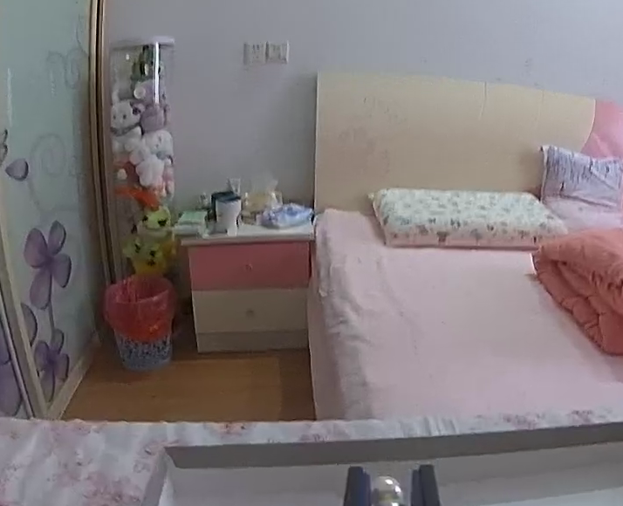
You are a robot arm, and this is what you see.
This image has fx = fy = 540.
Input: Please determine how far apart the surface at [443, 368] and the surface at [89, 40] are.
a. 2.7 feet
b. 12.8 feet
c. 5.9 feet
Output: c
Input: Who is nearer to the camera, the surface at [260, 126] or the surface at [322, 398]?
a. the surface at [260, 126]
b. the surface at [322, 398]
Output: b
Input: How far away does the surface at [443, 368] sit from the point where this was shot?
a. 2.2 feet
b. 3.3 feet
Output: b
